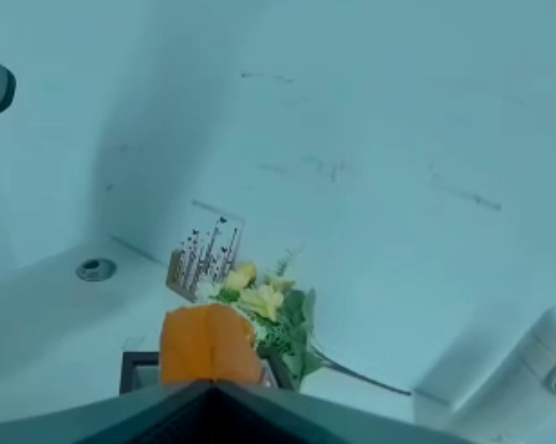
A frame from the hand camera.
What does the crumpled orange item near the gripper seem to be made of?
Fabric or a similar soft material

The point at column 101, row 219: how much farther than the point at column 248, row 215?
12.2 cm

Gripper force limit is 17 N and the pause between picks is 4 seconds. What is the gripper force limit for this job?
The gripper force limit is 17 N.

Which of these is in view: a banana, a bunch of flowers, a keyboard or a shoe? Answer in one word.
Flowers

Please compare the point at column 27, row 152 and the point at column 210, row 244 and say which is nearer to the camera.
the point at column 210, row 244

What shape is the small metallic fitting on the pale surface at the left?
It is round.

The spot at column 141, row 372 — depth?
16.2 cm

